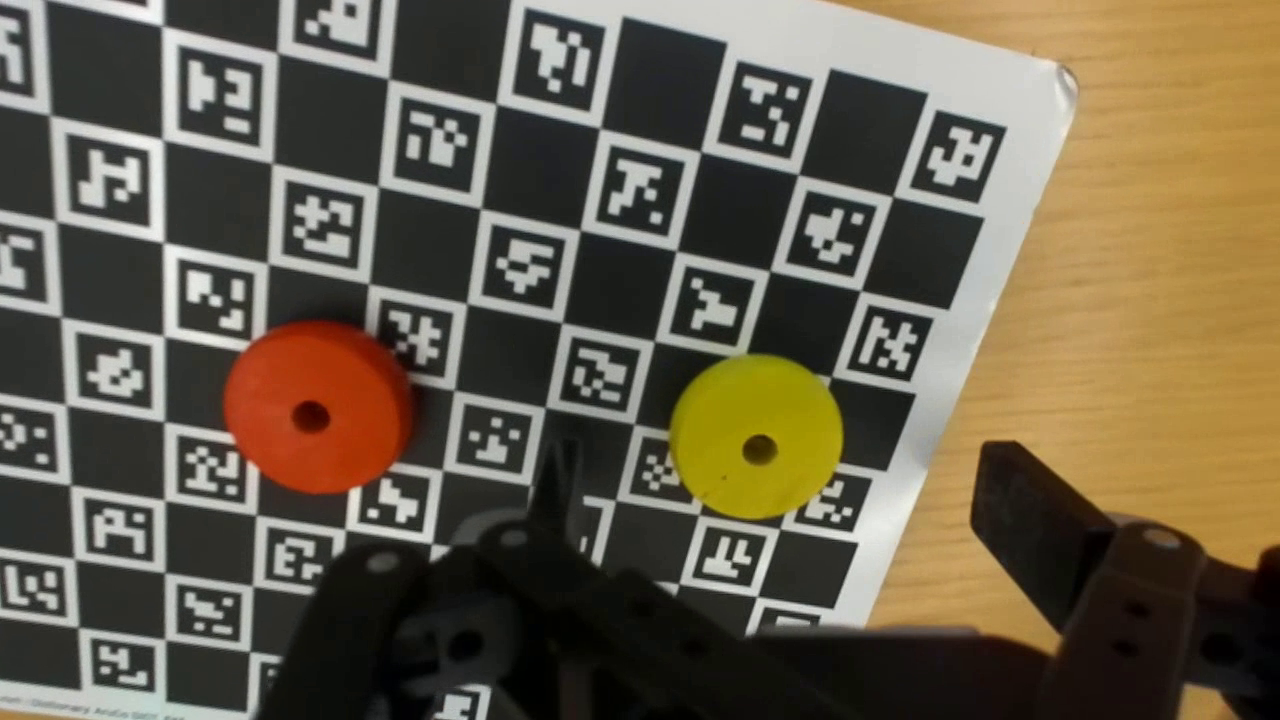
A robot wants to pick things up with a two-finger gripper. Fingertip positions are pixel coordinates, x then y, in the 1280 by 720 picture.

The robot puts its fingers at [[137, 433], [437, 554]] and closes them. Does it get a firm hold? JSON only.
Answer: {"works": false, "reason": "slips"}

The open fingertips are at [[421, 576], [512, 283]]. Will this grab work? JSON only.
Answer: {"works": false, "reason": "misses"}

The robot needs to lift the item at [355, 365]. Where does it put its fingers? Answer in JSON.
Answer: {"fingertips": [[209, 309], [438, 482]]}

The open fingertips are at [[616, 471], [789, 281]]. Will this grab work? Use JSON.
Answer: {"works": false, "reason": "slips"}

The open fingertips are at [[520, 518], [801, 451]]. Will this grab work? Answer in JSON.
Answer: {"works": false, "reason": "finger_hits_object"}

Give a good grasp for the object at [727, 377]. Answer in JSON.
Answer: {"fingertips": [[626, 475], [880, 381]]}

